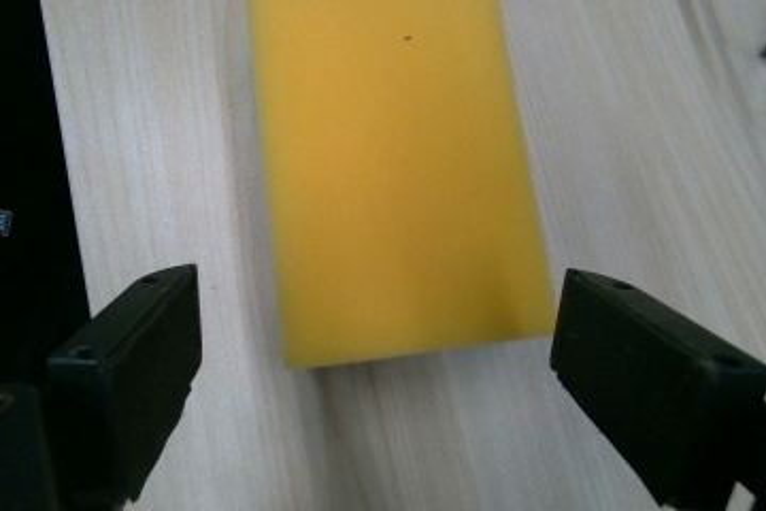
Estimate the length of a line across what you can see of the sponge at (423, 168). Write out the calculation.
True span ≈ 6.6 cm
Opposite edges: (270, 185), (523, 157)
Span in pixels = √((523 - 270)² + (185 - 157)²) = 255 px
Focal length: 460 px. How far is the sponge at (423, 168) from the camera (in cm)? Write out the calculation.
Distance from the camera = focal length × true span / span in pixels = 460 × 6.6 / 255 = 11.9 cm
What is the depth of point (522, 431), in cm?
14.4
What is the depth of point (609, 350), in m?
0.07
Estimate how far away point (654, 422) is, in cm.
6.1
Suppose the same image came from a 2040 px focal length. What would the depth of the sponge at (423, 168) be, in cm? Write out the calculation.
Distance from the camera = focal length × true span / span in pixels = 2040 × 6.6 / 255 = 52.8 cm
